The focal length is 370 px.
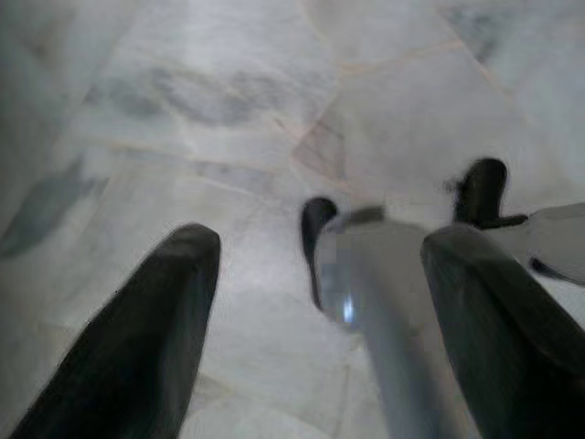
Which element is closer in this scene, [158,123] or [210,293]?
[210,293]

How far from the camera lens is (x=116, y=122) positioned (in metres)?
0.61

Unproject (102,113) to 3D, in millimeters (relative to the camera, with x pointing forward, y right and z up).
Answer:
(610, -317, 173)

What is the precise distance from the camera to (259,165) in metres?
0.61

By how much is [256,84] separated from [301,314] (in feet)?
1.28

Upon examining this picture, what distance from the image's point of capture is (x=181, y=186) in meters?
0.62

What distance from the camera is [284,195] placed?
24.15 inches

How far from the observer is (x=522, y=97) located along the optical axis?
1.986ft

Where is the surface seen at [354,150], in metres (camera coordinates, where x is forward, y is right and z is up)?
(0.607, 0.099, 0.112)

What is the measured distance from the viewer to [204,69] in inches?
23.44

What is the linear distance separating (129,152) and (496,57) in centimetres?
62.3

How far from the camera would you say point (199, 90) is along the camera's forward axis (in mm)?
599

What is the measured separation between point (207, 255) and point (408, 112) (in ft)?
1.92

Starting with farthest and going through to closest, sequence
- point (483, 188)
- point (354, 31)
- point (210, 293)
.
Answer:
point (354, 31), point (483, 188), point (210, 293)

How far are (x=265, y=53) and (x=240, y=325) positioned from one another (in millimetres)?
453

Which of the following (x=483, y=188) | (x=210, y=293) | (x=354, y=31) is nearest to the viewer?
(x=210, y=293)

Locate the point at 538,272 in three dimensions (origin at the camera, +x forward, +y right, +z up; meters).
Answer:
(0.395, 0.264, -0.058)

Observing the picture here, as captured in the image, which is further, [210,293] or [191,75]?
[191,75]

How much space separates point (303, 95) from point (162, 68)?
23.4cm

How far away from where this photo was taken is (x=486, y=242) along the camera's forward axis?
8.4 cm

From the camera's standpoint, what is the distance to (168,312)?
6.1cm

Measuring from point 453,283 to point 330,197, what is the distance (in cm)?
53.5

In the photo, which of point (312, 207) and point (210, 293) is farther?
point (312, 207)
